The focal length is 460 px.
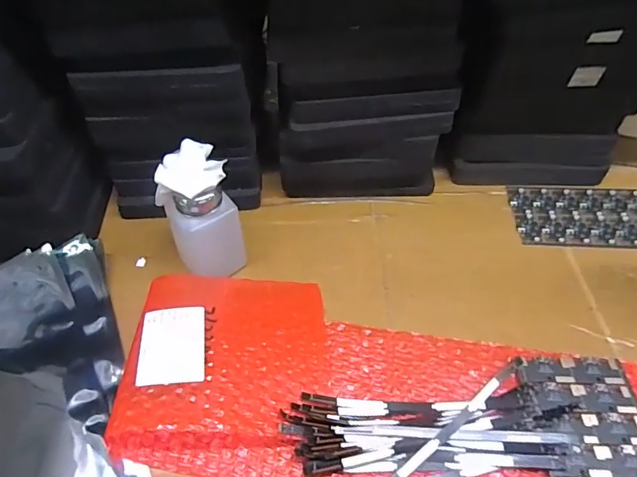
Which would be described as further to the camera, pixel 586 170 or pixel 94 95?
pixel 586 170

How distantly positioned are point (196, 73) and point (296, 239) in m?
0.19

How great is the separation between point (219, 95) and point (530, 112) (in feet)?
0.97

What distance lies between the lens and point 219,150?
43.2 centimetres

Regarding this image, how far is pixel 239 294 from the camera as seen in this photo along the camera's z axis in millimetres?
410

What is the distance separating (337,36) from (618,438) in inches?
14.30

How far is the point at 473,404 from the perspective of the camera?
14.34 inches

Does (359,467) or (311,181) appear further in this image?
(311,181)

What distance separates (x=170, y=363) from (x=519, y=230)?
35.9 centimetres

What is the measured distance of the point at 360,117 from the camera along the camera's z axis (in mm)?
433

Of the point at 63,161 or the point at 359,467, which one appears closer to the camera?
the point at 359,467

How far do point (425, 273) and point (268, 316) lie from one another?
0.16 meters

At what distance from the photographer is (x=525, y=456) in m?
0.34

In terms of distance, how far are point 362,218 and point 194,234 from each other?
0.19m

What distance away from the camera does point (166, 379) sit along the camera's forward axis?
1.098 feet

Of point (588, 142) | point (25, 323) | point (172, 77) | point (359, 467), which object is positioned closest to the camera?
point (359, 467)

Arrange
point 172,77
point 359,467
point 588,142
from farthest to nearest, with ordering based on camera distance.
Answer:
point 588,142 > point 172,77 > point 359,467

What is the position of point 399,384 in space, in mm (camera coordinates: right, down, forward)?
(63, 116, 378)

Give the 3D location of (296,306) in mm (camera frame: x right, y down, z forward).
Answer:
(-21, 61, 415)

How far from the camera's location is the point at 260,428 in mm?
328

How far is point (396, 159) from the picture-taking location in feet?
1.55

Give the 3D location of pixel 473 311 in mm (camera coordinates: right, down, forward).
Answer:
(138, 66, 438)

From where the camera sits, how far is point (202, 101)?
39.8 centimetres
